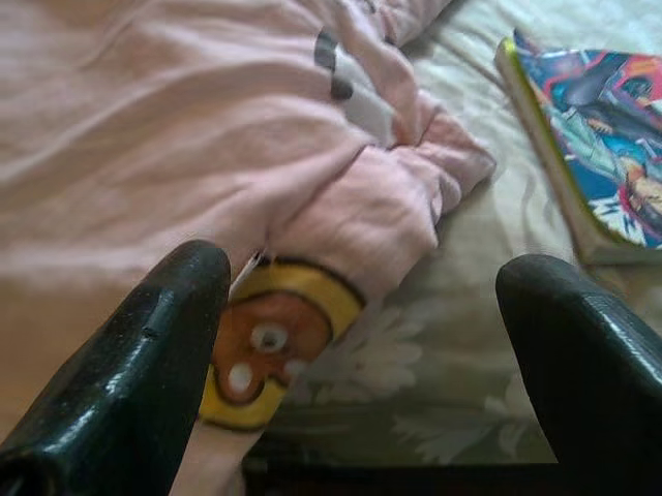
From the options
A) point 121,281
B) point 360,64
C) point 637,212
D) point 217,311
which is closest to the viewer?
point 217,311

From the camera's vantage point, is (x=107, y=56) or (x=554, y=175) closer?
(x=107, y=56)

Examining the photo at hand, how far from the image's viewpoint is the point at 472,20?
389mm

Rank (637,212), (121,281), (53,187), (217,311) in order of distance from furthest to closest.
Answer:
(637,212)
(53,187)
(121,281)
(217,311)

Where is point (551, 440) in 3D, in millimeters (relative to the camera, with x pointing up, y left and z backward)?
(-37, -42, -78)

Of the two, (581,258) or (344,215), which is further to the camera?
(581,258)

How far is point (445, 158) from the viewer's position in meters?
0.227

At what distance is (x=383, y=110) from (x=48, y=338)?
0.175 metres

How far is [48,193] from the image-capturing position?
0.550 feet

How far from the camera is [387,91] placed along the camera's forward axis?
225 mm

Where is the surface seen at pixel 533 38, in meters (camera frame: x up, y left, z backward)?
(0.196, -0.193, -0.388)

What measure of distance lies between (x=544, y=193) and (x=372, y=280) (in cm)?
16.3

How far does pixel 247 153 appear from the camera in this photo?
0.164 meters

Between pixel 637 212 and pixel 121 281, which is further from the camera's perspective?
pixel 637 212

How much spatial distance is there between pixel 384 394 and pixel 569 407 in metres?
0.172

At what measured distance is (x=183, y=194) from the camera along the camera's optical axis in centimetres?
15.8

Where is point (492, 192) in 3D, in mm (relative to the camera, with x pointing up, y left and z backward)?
(32, -100, -253)

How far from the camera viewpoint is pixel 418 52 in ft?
1.117

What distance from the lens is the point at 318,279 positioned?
0.161 meters

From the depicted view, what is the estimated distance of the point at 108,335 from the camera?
64 millimetres

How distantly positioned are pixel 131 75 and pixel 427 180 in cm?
14.3

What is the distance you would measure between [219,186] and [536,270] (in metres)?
0.115

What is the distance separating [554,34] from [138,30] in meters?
0.385
